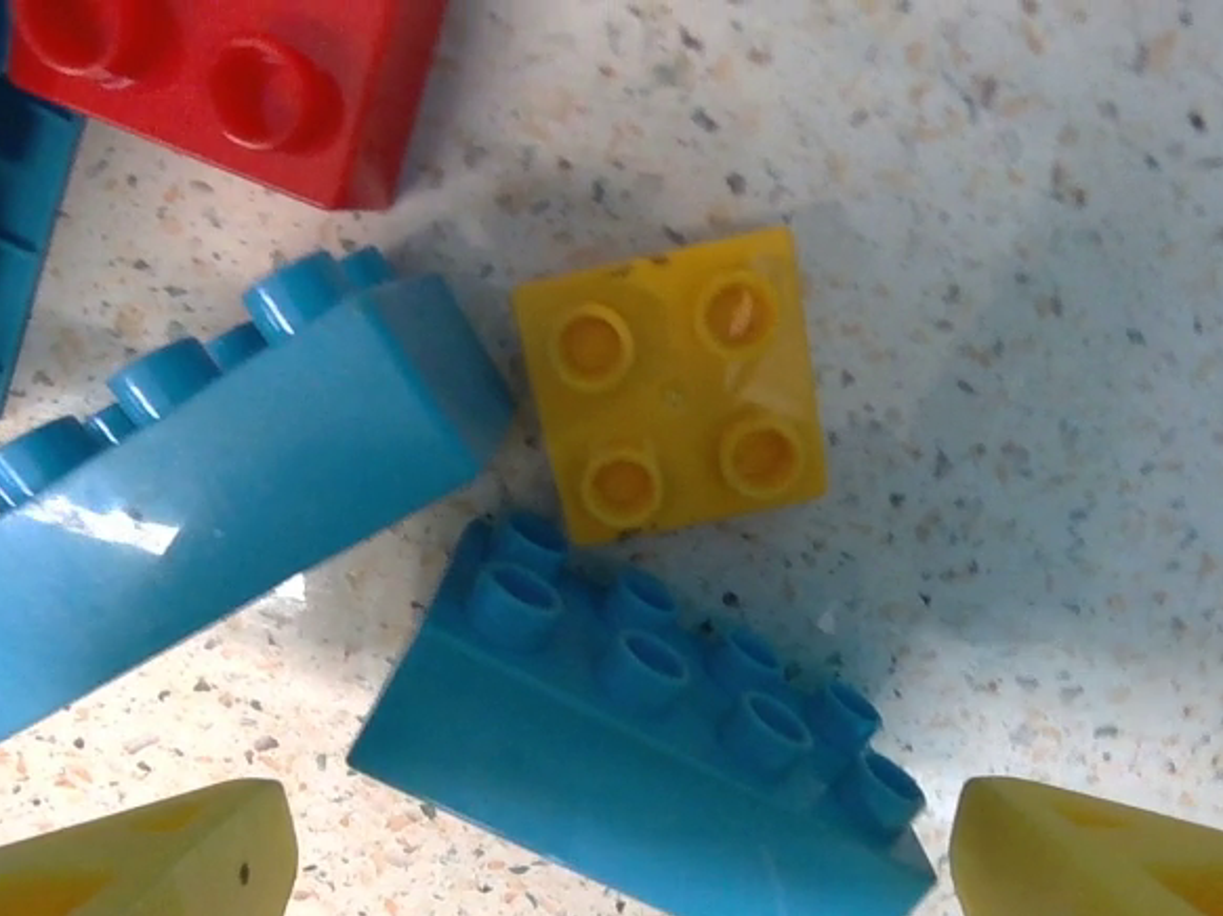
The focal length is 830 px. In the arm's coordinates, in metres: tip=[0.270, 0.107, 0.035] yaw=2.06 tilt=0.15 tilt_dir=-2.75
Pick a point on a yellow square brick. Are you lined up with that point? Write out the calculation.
Yellow square brick: at (669, 379)
Going straight down, the gripper lands at: (620, 818)
Gap right in the picture: about 0.007 m
Gap up in the picture: about 0.047 m
Picture right, in the arm's axes = (cos(yaw), sin(yaw)) = (cos(2.06), sin(2.06)) = (-0.470, 0.883)
Picture up, in the arm's axes = (-sin(yaw), cos(yaw)) = (-0.883, -0.470)
Move = gap right * picture right + gap up * picture up = 0.007 * (-0.470, 0.883) + 0.047 * (-0.883, -0.470) = (-0.045, -0.016) m
New position = tip + move = (0.270, 0.107) + (-0.045, -0.016) = (0.225, 0.091) m
Length of the move = sqrt((-0.045)^2 + (-0.016)^2) = 0.048 m
Lined up (within 0.02 m)? 0.048 >= 0.02, so no
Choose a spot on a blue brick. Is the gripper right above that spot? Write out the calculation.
Blue brick: at (648, 778)
Going straight down, the gripper lands at: (620, 818)
Gap right in the picture: about 0.003 m
Gap up in the picture: about 0.008 m
Picture right, in the arm's axes = (cos(yaw), sin(yaw)) = (cos(2.06), sin(2.06)) = (-0.470, 0.883)
Picture up, in the arm's axes = (-sin(yaw), cos(yaw)) = (-0.883, -0.470)
Move = gap right * picture right + gap up * picture up = 0.003 * (-0.470, 0.883) + 0.008 * (-0.883, -0.470) = (-0.008, -0.001) m
New position = tip + move = (0.270, 0.107) + (-0.008, -0.001) = (0.262, 0.106) m
Length of the move = sqrt((-0.008)^2 + (-0.001)^2) = 0.008 m
Lined up (within 0.02 m)? 0.008 < 0.02, so yes
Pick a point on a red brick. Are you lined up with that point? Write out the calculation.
Red brick: at (227, 74)
Going straight down, the gripper lands at: (620, 818)
Gap right in the picture: about -0.033 m
Gap up in the picture: about 0.076 m
Picture right, in the arm's axes = (cos(yaw), sin(yaw)) = (cos(2.06), sin(2.06)) = (-0.470, 0.883)
Picture up, in the arm's axes = (-sin(yaw), cos(yaw)) = (-0.883, -0.470)
Move = gap right * picture right + gap up * picture up = -0.033 * (-0.470, 0.883) + 0.076 * (-0.883, -0.470) = (-0.052, -0.065) m
New position = tip + move = (0.270, 0.107) + (-0.052, -0.065) = (0.218, 0.042) m
Length of the move = sqrt((-0.052)^2 + (-0.065)^2) = 0.083 m
Lined up (within 0.02 m)? 0.083 >= 0.02, so no
